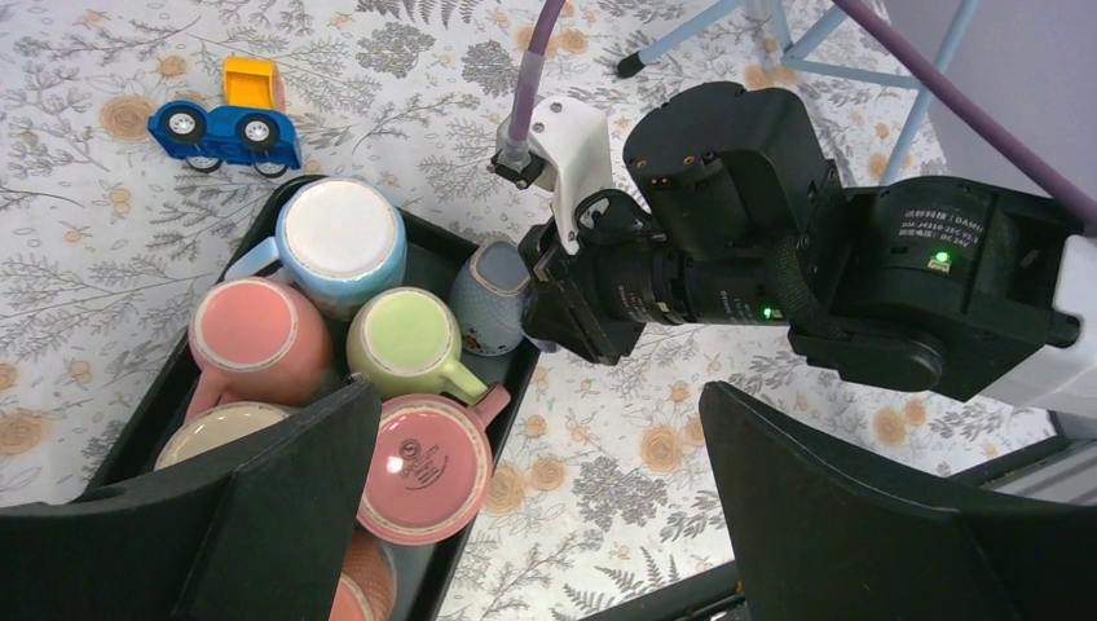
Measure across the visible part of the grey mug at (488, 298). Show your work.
Actual span ≈ 8.9 cm
Endpoints: (488, 241), (488, 355)
Apparent span = 355 - 241 = 114 px
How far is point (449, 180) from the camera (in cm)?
49.4
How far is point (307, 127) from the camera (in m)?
0.469
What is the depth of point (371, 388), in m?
0.143
